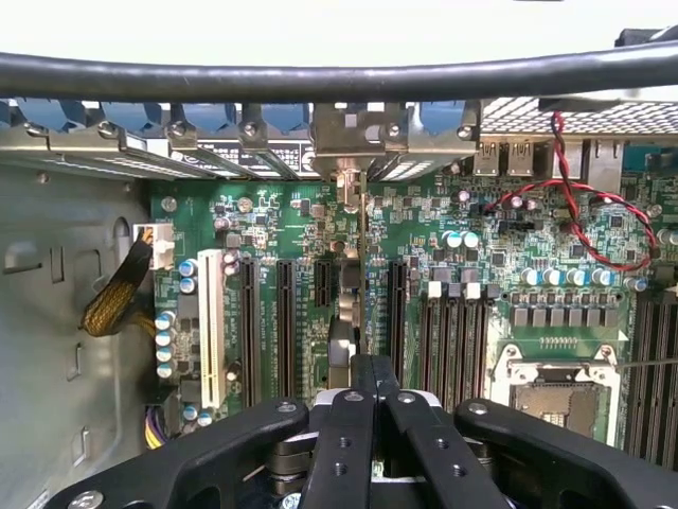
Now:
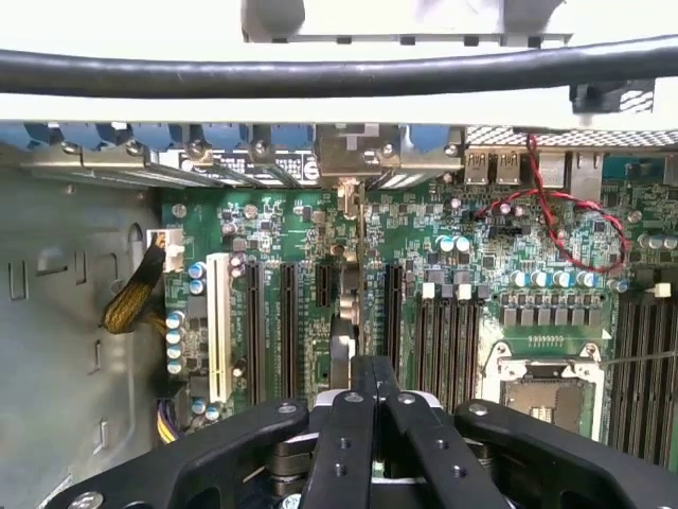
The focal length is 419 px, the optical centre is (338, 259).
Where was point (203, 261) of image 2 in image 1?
[195, 258]
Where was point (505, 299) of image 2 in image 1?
[516, 298]
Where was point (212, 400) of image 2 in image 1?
[204, 405]
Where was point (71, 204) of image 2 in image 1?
[45, 195]
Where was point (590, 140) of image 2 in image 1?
[613, 126]
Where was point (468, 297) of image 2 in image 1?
[477, 296]
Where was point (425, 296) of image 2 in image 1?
[431, 295]
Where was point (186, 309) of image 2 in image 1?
[177, 308]
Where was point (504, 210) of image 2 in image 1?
[516, 203]
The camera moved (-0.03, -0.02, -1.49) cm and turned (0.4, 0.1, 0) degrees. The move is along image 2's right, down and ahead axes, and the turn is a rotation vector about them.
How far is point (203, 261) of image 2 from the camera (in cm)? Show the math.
In image 1: (195, 258)
Lens distortion: small
With the camera's turn undone = (195, 258) rotated by (-0.4, -0.1, 0) degrees = (194, 261)
Shift in x = 194 - 203 = -9 px, too small to triangulate
Estimated depth ~ 24.6 cm
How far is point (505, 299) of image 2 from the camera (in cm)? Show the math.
In image 1: (516, 298)
Lens distortion: small
With the camera's turn undone = (516, 298) rotated by (-0.4, -0.1, 0) degrees = (515, 301)
Shift in x = 515 - 505 = 10 px
Pixels from centre = 515 - 338 = 177 px
Depth = (focal length * move right - pixels from centre * move ahead) / shift = (419 * (-0.03) - 177 * (-1.49)) / 10 = (-12.57 - (-263.73)) / 10 = 251.16 / 10 = 25.1 cm
